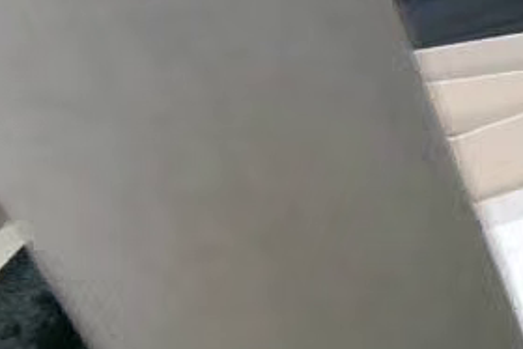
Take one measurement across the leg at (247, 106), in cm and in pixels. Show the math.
True size ≈ 3.6 cm
Endpoints: (5, 208), (403, 42)
Size in pixels = √((403 − 5)² + (208 − 42)²) = 431 px
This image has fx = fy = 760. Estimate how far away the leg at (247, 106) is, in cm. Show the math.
Distance from the camera = focal length × true size / size in pixels = 760 × 3.6 / 431 = 6.3 cm
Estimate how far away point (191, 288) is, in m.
0.06
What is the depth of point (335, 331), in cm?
6.1
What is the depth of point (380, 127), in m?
0.06
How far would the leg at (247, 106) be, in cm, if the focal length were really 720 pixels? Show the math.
Distance from the camera = focal length × true size / size in pixels = 720 × 3.6 / 431 = 6.0 cm
